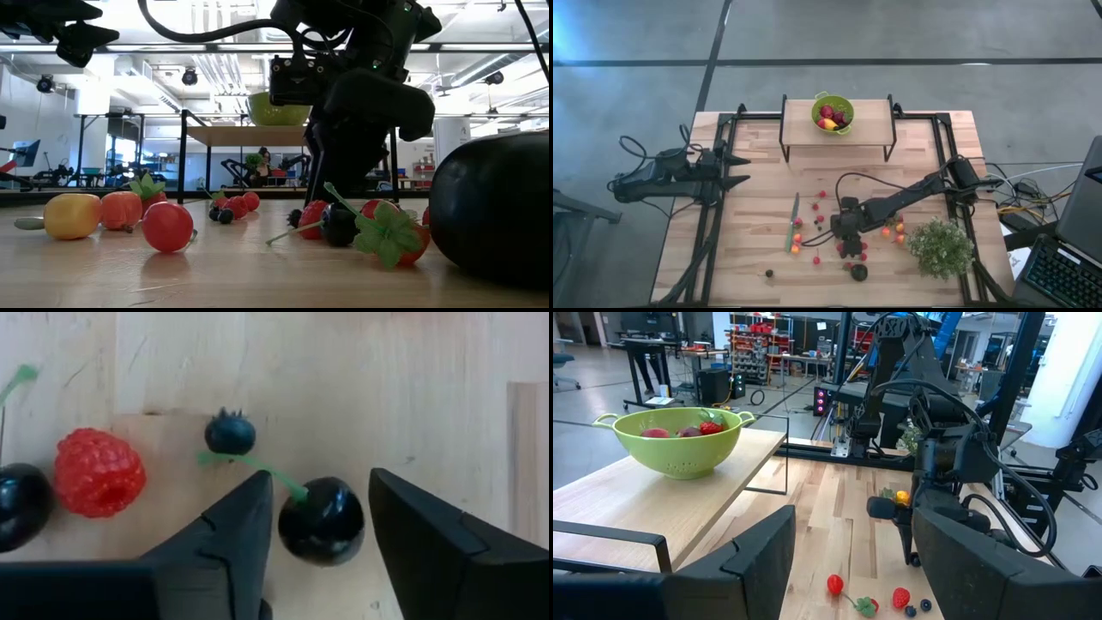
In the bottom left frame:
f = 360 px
(1) Which way should you move, and how far in each direction, so you point directly at the blueberry at column 228, row 433, in mm?
Solution: left by 31mm, up by 16mm
(2) How far ahead, along the approach direction, is the blueberry at column 228, row 433 from the gripper fingers, in mm?
Solution: 7mm
(3) Where does the raspberry at column 101, row 472 sit relative to the end effector, in its frame, along all three axes, in mm?
Solution: left by 63mm, up by 11mm, back by 10mm
